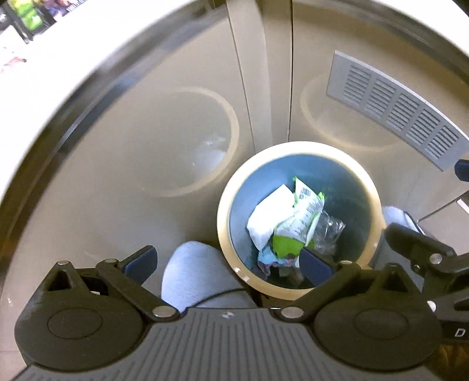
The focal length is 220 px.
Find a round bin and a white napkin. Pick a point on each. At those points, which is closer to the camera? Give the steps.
Round bin: at (299, 146), depth ~ 41.2 cm
White napkin: at (270, 214), depth ~ 48.0 cm
Compare the depths: 41.2 < 48.0
Answer: round bin
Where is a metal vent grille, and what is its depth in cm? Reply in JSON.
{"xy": [396, 108], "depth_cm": 22.9}
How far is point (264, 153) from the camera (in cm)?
43.2
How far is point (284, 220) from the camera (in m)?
0.480
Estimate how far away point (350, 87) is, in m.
0.263
